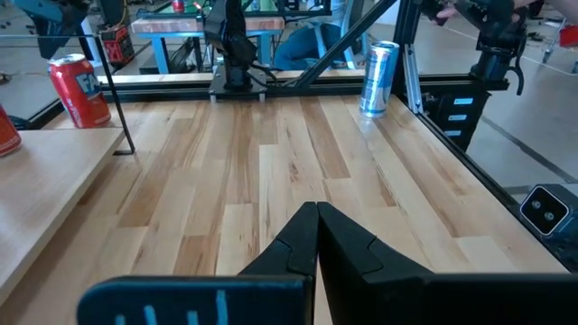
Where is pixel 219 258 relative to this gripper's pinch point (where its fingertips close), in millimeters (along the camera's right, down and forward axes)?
(-85, 80, 199)

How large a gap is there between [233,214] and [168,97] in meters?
0.417

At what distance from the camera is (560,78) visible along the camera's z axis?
3622 mm

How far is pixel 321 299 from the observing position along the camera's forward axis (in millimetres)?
271

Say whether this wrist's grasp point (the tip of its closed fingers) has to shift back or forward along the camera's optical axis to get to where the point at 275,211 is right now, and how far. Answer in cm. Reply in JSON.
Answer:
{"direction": "forward", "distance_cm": 25.8}

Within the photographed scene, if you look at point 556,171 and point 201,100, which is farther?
point 556,171

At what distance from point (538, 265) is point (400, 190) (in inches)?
6.45

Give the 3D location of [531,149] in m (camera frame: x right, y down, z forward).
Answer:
(1.879, -0.124, 2.262)

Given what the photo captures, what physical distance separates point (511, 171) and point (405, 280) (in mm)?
2491

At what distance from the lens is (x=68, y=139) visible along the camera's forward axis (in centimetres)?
42.0

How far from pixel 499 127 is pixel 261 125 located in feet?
9.088

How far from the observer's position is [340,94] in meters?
0.687

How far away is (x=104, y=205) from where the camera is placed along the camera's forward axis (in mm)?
375

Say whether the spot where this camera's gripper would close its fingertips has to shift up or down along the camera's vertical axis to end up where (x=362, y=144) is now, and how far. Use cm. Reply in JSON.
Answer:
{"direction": "up", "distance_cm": 5.4}

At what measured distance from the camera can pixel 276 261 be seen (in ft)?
0.206

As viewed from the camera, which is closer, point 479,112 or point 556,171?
point 479,112

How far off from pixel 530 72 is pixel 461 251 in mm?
4750

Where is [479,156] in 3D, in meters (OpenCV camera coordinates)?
(1.408, -0.064, 2.173)

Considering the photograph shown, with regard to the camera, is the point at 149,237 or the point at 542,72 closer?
the point at 149,237

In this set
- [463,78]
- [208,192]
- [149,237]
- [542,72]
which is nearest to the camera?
[149,237]

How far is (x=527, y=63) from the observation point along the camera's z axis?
4073mm

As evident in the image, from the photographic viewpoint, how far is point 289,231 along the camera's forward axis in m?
0.079

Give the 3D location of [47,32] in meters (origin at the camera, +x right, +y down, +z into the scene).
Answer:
(-0.347, -0.190, 0.412)

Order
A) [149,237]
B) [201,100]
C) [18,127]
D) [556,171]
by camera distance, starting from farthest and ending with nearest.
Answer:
[556,171] → [201,100] → [18,127] → [149,237]

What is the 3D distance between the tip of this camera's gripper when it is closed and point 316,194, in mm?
288

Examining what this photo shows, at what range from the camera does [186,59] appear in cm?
213.4

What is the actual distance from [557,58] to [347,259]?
5.335m
